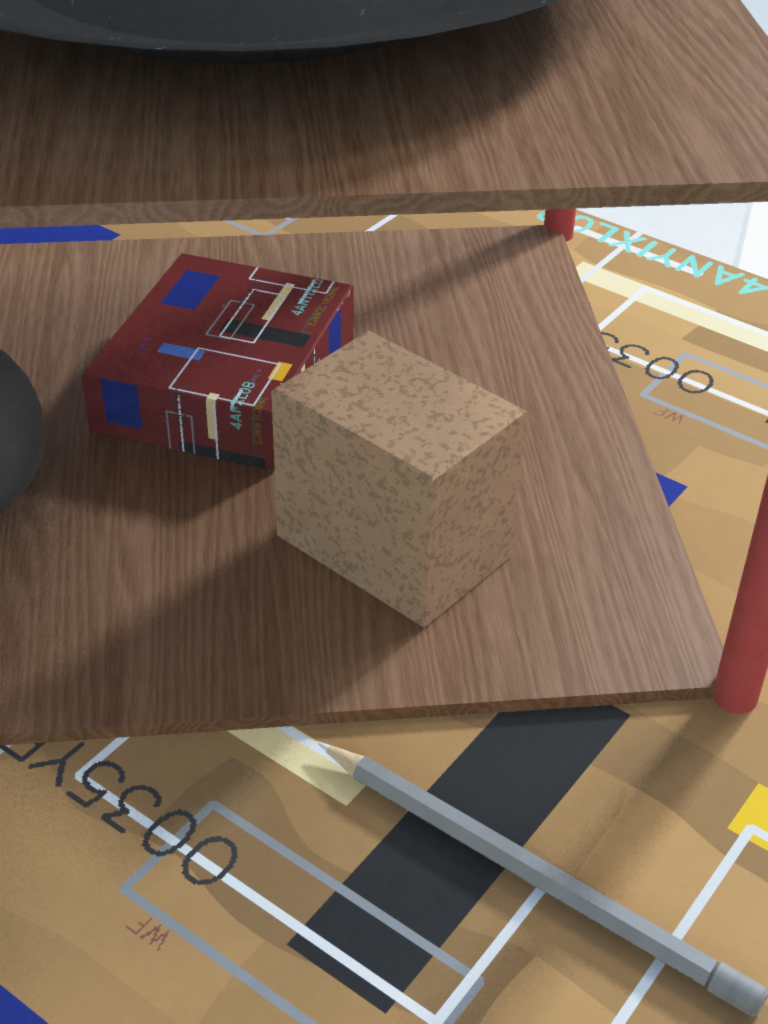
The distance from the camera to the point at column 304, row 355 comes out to 51.8 centimeters.
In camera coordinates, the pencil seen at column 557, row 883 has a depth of 37.9 centimeters.
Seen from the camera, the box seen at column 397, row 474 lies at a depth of 42.1 centimeters.
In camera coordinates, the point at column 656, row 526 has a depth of 49.1 centimeters.
